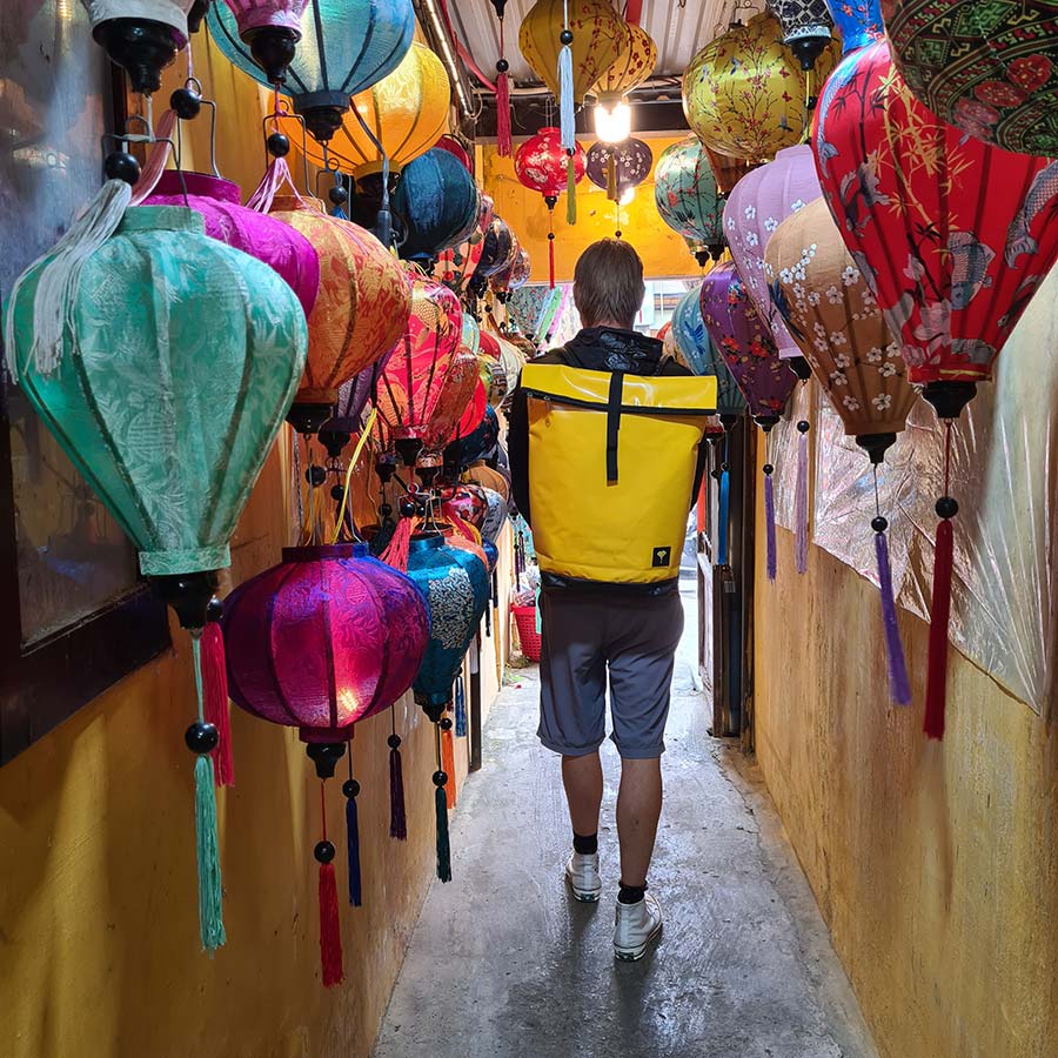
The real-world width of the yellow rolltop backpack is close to 0.43 metres.
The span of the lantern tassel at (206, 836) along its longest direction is 0.34 metres.
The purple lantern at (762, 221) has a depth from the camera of 2.38 metres.
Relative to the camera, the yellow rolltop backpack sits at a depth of 3.01 metres.
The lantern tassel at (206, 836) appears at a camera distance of 1.60 metres.
